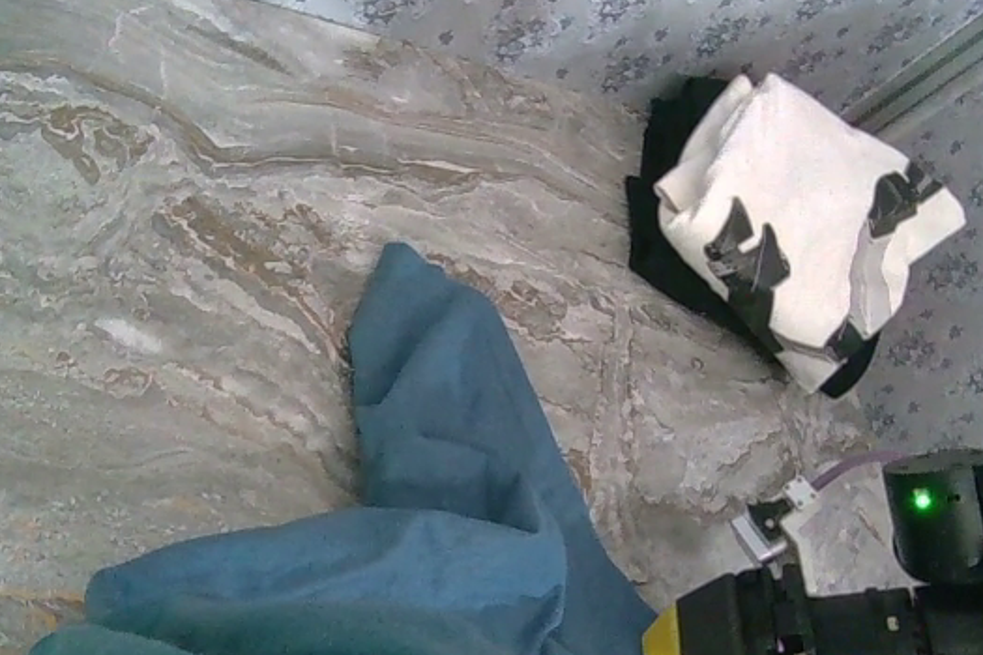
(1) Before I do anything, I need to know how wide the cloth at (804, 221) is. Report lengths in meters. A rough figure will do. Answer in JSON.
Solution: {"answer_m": 0.24}
